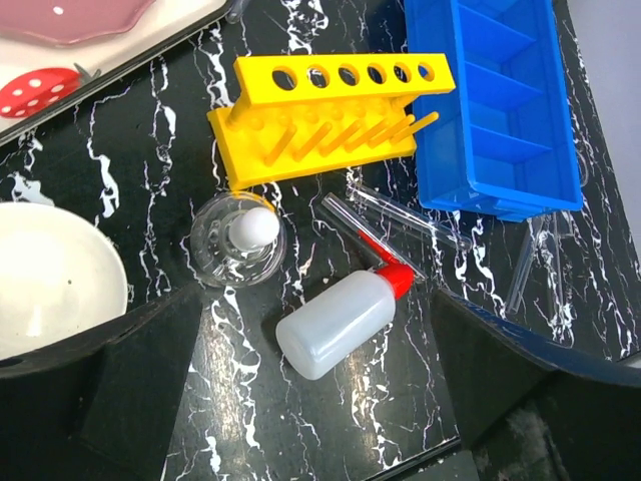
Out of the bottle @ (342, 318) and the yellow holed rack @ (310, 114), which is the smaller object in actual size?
The bottle

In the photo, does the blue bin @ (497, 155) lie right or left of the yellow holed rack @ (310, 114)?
Right

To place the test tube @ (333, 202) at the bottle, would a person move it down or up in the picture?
Down

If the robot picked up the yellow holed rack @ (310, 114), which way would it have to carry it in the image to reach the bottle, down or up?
Down

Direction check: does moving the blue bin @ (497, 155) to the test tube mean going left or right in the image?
Left

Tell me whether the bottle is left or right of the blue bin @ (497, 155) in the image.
Left

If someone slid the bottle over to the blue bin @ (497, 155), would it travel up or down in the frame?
Up

